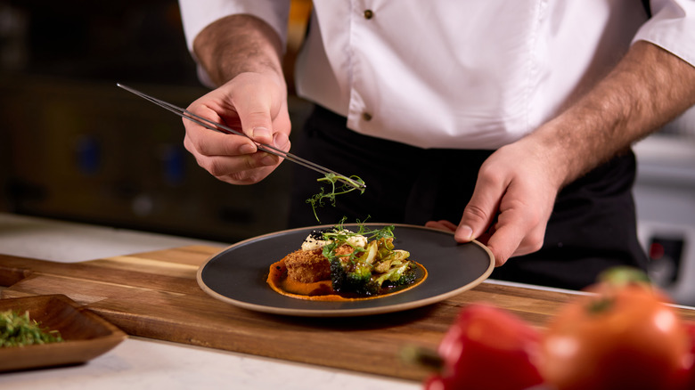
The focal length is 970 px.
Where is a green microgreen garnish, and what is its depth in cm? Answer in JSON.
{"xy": [346, 235], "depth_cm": 91.5}
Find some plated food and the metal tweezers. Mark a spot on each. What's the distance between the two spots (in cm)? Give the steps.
Plated food: pixel (346, 266), depth ≈ 86.6 cm
Metal tweezers: pixel (232, 131), depth ≈ 87.8 cm
Difference in the image plane ≈ 16.0 cm
Depth difference = 87.8 - 86.6 = 1.2 cm
Straight-line distance = sqrt(difference in the image plane^2 + depth difference^2) = sqrt(16.0^2 + 1.2^2) = 16.0 cm
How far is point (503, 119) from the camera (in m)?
1.037
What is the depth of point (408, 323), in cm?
82.7
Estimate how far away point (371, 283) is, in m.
0.860
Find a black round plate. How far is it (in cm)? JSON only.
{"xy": [421, 245], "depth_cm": 94.8}
